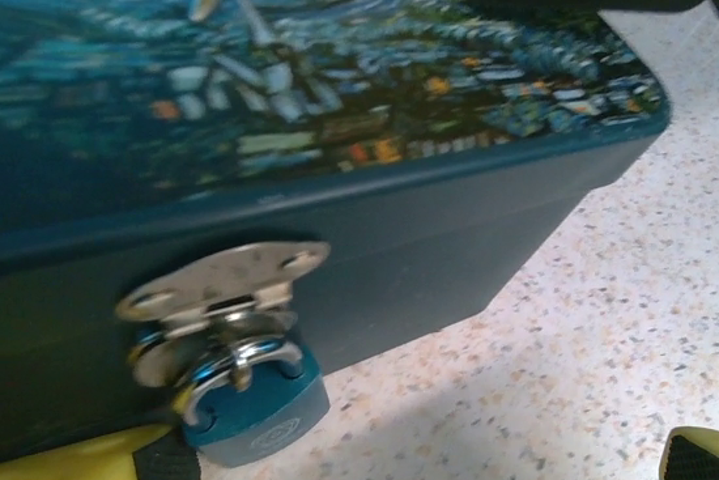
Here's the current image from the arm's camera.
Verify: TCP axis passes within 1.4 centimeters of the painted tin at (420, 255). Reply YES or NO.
NO
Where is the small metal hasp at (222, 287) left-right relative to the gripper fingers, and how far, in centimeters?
2.4 left
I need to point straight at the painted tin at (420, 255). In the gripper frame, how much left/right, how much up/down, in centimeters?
0.1 left, 3.4 up
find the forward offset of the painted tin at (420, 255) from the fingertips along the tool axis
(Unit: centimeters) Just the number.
1.3
